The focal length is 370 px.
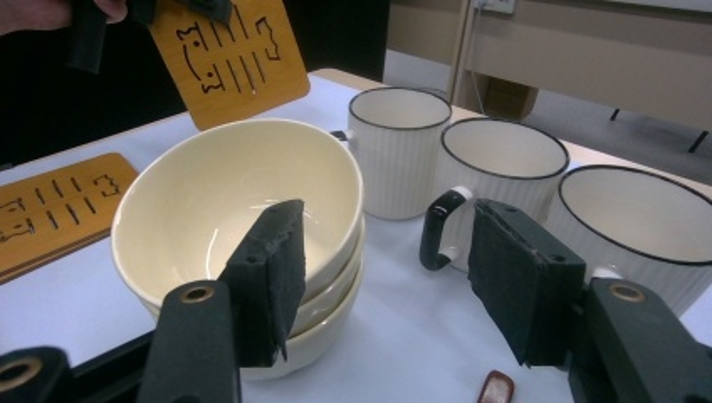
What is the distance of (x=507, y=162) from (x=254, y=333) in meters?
0.269

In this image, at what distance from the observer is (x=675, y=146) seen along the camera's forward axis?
185.3cm

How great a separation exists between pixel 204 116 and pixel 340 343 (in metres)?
0.280

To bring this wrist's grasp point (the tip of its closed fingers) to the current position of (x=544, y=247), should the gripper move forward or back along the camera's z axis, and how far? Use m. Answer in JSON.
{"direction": "back", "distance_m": 0.038}

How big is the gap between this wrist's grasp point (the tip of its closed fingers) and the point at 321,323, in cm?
8.6

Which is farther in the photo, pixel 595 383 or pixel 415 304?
pixel 415 304

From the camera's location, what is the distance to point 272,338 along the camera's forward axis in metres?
0.075

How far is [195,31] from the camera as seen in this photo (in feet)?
1.189

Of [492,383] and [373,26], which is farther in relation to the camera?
[373,26]

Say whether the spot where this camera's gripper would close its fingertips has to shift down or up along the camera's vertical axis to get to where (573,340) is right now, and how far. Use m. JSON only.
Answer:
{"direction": "down", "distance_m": 0.019}

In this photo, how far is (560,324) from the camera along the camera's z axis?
73 mm

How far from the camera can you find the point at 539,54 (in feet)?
4.926

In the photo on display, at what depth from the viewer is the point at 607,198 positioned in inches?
9.53

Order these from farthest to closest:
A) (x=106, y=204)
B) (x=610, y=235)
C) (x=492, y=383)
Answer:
1. (x=106, y=204)
2. (x=610, y=235)
3. (x=492, y=383)

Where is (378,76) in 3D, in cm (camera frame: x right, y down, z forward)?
(10.3, -56.7, 162.5)

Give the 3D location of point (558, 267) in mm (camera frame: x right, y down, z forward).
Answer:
(39, 12, 69)

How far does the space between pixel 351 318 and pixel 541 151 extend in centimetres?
18.6

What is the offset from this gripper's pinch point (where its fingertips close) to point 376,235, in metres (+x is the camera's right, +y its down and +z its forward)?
(0.010, 0.020, 0.209)

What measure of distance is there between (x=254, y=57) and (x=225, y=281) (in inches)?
15.00

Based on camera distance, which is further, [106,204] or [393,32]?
[393,32]

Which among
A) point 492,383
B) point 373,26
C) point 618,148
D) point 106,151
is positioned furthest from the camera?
point 618,148

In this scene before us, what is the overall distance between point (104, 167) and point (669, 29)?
1634 millimetres

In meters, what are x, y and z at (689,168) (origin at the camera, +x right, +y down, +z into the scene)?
(1.562, -0.162, 1.693)

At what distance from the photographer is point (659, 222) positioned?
230 millimetres

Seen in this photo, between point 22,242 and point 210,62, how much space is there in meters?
0.232

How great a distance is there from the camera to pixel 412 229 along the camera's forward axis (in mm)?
329

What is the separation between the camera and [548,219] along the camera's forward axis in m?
0.225
